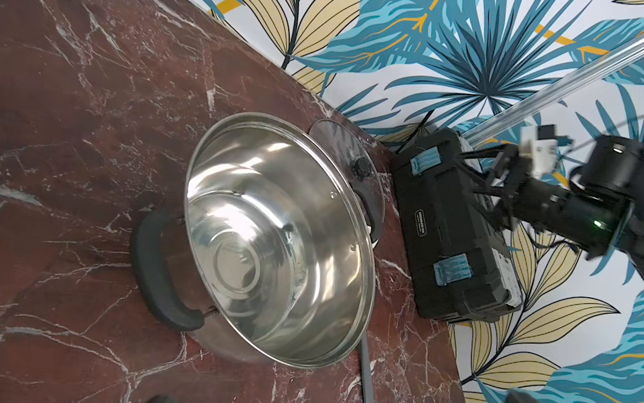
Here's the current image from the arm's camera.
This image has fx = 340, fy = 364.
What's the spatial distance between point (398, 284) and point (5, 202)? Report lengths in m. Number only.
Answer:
0.614
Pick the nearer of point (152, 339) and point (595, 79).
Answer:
point (152, 339)
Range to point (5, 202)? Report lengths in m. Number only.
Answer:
0.291
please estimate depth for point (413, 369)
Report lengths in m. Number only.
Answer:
0.638
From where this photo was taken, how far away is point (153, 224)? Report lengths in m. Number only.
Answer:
0.242
